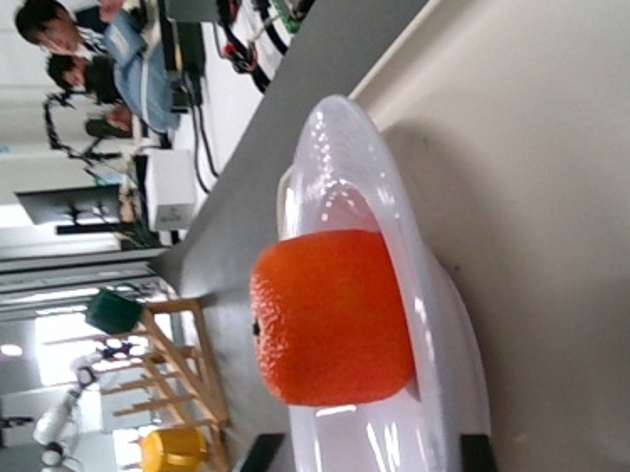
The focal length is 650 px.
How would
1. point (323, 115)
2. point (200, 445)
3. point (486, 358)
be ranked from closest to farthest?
1. point (486, 358)
2. point (323, 115)
3. point (200, 445)

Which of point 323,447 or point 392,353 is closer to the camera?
point 392,353

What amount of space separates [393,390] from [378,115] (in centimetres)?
11.7

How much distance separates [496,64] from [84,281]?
4.399 ft

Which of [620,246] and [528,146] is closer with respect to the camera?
[620,246]

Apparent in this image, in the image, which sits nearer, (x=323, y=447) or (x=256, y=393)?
(x=323, y=447)

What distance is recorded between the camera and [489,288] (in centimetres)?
20.3

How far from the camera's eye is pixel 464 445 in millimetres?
147

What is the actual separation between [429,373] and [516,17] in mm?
101

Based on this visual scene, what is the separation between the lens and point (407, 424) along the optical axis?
0.252m

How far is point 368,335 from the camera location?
0.691ft

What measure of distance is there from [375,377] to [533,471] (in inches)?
2.30

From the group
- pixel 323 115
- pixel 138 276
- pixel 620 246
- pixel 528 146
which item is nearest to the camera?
pixel 620 246

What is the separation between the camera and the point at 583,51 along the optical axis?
0.501ft

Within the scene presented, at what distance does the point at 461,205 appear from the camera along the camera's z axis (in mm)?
216

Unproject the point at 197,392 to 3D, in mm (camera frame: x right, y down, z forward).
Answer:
(-162, 220, 935)

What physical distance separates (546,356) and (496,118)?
7.2 centimetres

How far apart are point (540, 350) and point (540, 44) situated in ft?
0.280

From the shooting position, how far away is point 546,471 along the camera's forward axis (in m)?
0.182

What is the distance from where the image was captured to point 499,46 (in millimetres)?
186

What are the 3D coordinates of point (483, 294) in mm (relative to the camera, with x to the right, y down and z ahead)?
(55, 19, 207)

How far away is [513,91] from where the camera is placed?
0.183 m

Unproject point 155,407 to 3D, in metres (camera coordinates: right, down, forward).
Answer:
(-0.249, 0.272, 1.064)
